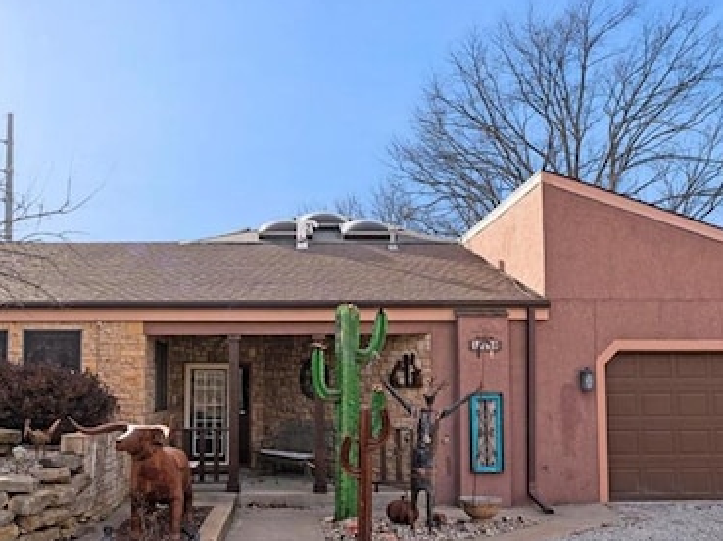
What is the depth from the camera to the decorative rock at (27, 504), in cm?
620.7
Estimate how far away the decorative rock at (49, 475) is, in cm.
650.4
